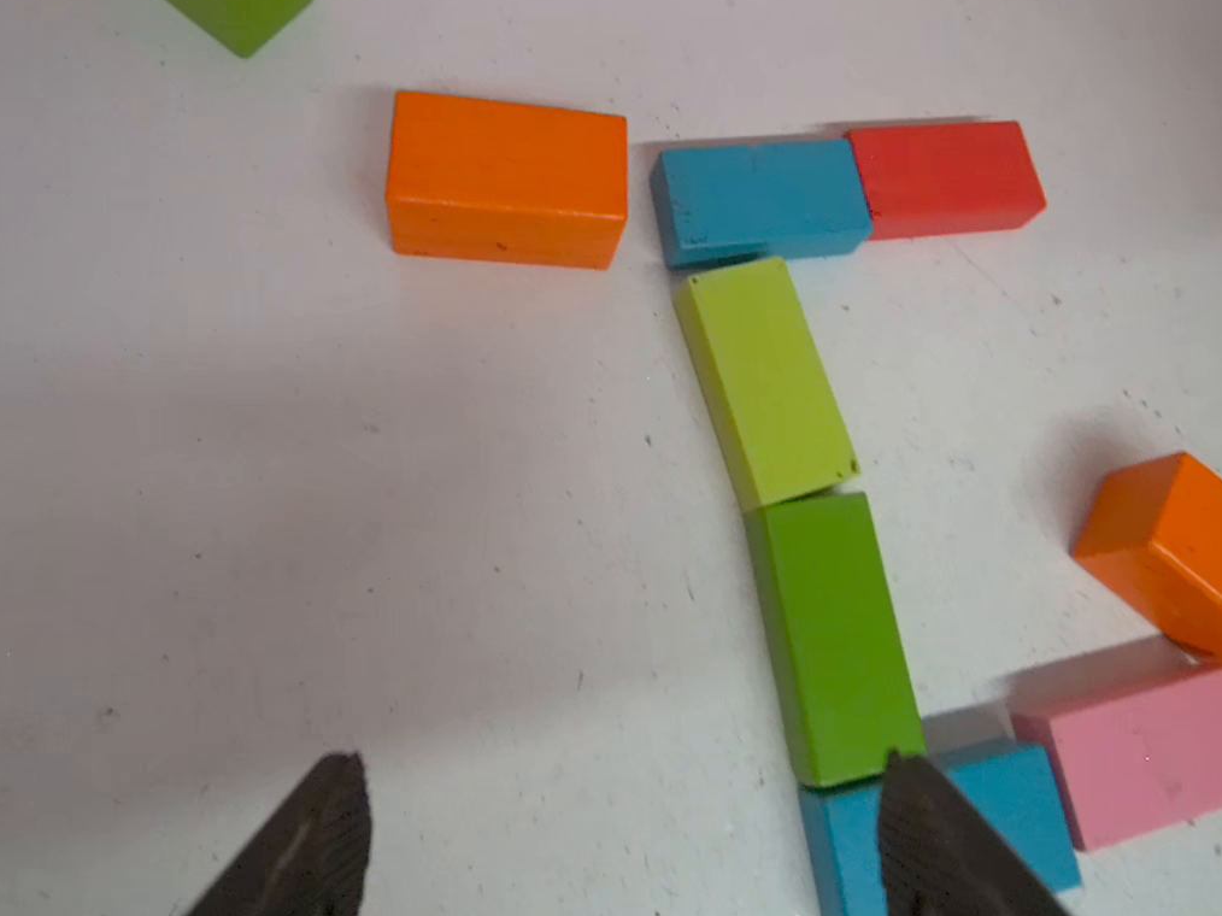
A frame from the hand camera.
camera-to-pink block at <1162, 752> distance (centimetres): 19.9
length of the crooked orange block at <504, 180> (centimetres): 5.8
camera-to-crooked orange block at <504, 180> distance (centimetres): 20.0
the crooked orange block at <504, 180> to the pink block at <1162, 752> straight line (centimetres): 21.0
